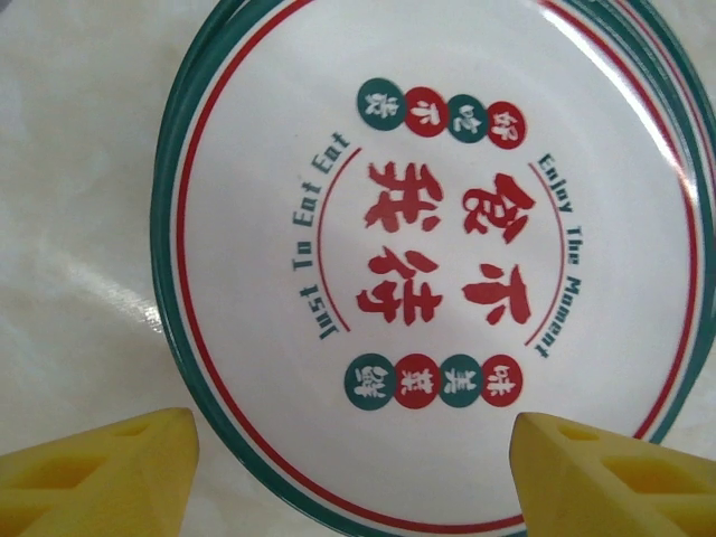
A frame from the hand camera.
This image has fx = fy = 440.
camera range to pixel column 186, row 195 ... 0.118 m.
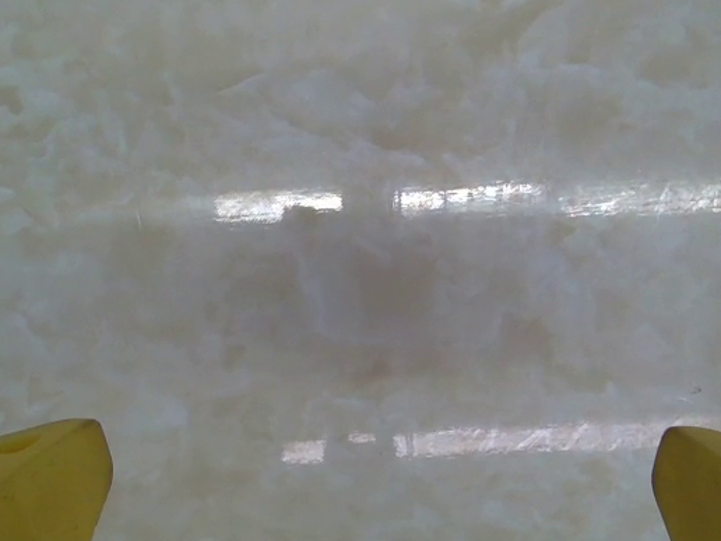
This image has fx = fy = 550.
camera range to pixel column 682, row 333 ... 0.269 m.
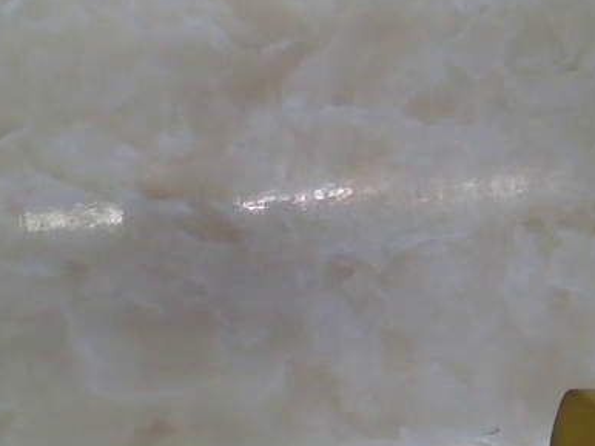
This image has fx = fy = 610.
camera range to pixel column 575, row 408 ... 0.095 m.
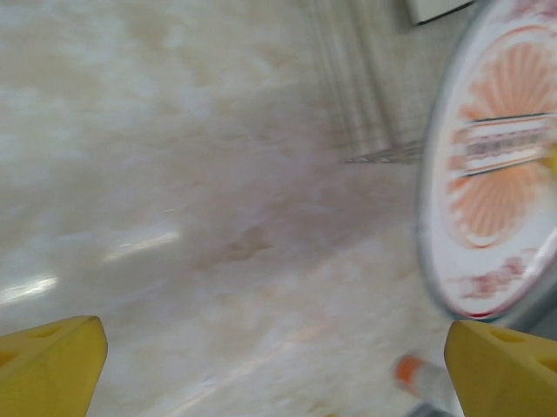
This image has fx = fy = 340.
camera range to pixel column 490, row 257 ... 0.187 m.
